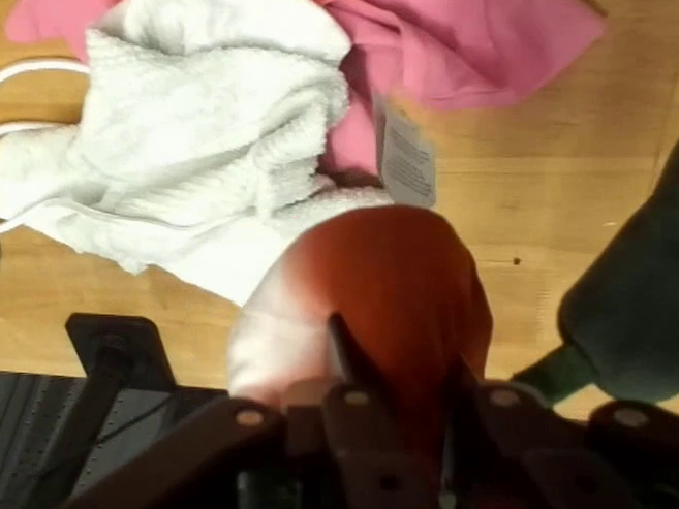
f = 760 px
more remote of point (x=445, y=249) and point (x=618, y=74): Point (x=618, y=74)
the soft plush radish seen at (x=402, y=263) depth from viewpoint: 6 in
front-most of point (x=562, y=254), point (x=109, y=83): Point (x=109, y=83)
